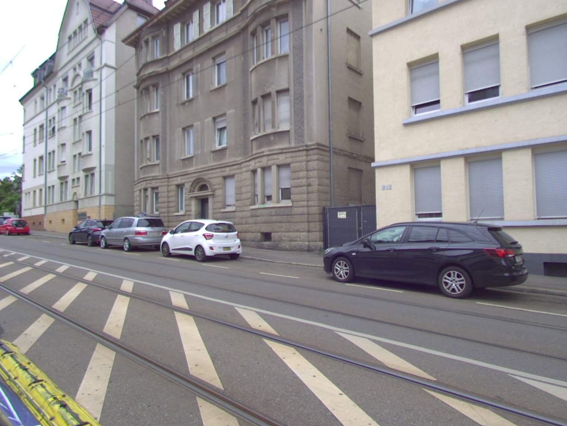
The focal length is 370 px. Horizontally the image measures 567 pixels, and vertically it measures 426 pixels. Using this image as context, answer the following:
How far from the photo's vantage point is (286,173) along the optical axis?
52.6ft

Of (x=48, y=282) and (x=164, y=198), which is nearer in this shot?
(x=48, y=282)

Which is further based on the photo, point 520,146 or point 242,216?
point 242,216

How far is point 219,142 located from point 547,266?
632 inches

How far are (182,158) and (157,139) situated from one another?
3.71 metres

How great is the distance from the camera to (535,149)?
31.7 feet

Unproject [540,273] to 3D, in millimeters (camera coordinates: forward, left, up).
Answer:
(9322, -6620, -1496)

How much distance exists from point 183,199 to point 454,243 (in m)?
17.9

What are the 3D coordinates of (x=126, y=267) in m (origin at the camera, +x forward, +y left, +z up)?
(11.01, 4.56, -1.55)

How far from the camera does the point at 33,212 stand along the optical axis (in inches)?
1606

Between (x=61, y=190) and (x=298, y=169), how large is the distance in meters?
29.0

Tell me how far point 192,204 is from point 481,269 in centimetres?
1682

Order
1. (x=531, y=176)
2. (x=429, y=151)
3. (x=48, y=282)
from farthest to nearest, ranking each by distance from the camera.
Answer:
(x=429, y=151) → (x=531, y=176) → (x=48, y=282)

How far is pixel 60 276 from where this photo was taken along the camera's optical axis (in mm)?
9435

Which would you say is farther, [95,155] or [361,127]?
[95,155]

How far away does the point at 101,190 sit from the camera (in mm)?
28727

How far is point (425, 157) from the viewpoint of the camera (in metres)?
11.6

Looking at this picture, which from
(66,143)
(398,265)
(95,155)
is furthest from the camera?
(66,143)

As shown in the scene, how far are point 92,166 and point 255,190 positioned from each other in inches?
731

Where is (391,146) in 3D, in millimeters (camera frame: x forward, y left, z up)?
(12279, -3616, 2152)

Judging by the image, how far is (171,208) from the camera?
22.6 meters

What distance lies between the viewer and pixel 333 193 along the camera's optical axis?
1594 centimetres

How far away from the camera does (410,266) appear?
7792 mm
